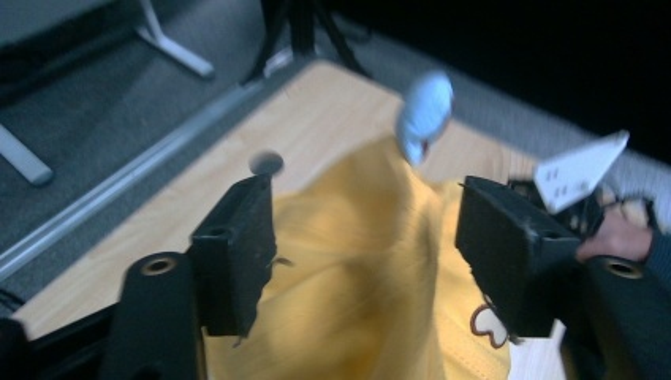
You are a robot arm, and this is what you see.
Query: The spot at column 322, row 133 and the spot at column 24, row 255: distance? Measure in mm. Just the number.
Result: 1072
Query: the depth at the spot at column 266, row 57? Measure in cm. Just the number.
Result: 144.2
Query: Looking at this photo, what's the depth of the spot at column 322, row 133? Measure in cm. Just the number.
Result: 54.7
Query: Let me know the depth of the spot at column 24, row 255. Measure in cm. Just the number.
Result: 102.7
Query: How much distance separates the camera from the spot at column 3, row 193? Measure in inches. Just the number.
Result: 45.1
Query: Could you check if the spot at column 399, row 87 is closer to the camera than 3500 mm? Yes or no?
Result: yes
